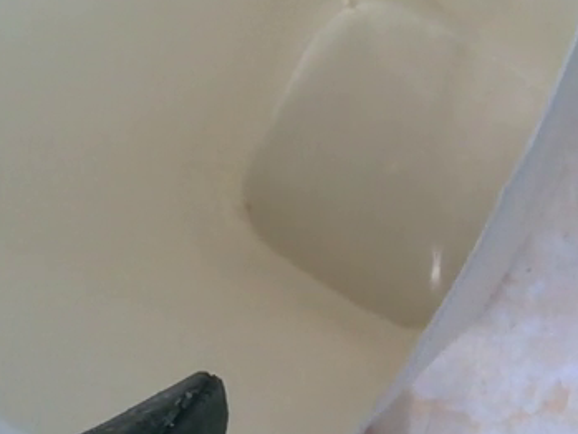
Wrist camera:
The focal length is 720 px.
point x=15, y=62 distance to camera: 30.7cm.
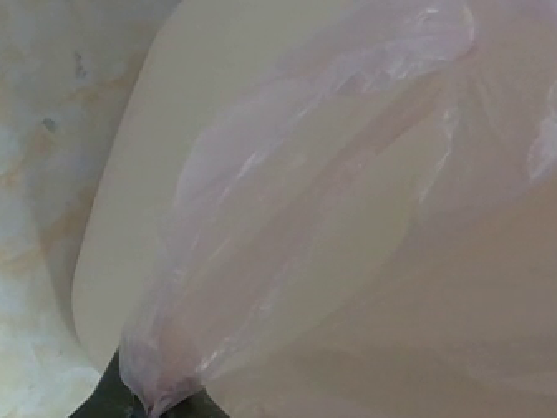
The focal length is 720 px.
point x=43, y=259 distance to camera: 27.8cm.
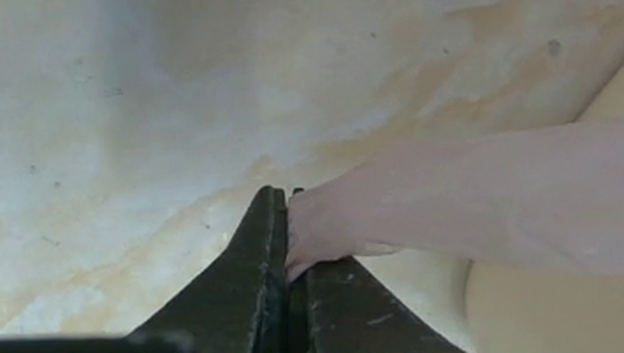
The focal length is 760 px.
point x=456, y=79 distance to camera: 19.5cm.
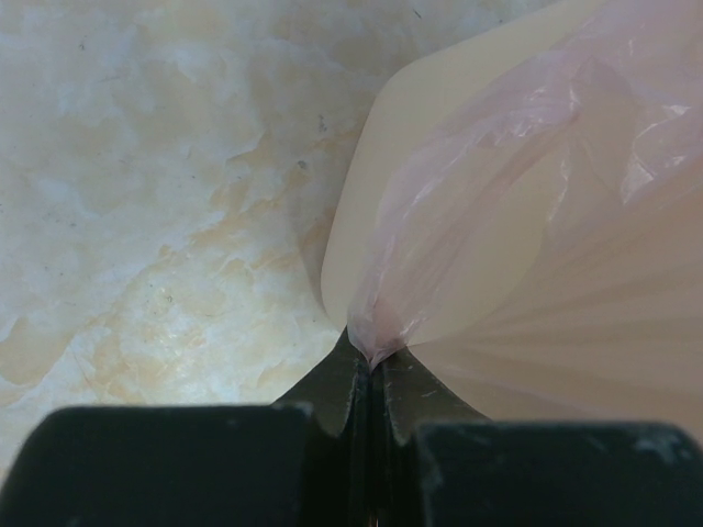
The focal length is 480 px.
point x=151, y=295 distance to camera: 25.0cm.
